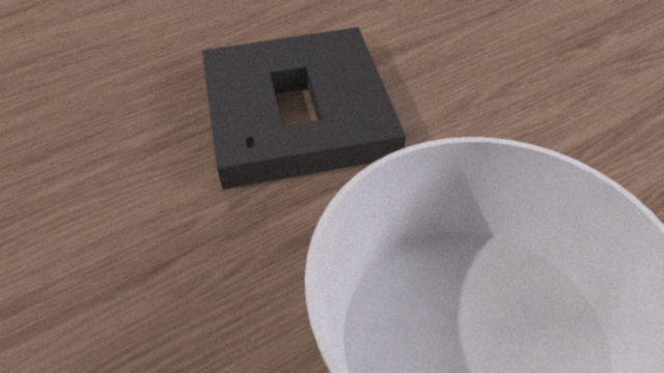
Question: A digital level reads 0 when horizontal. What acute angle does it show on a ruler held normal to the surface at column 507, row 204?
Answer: 14°

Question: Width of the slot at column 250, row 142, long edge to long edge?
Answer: 0.2 in

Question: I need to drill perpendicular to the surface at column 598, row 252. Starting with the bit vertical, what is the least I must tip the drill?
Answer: 77°

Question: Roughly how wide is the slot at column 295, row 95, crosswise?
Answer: 0.9 in

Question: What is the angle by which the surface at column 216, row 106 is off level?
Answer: 0°

